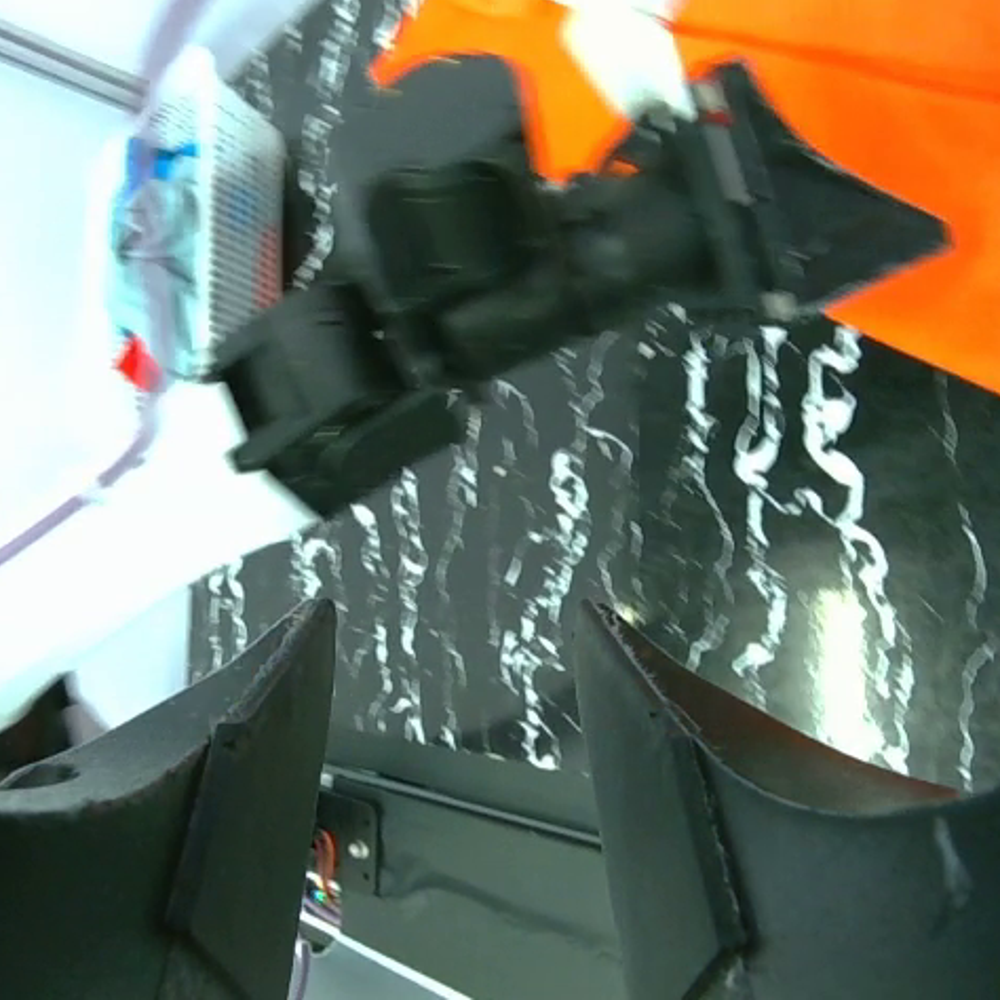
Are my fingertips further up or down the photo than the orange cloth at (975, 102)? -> down
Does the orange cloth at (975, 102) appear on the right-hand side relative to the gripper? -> yes
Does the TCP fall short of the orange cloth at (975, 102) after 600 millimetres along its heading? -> no
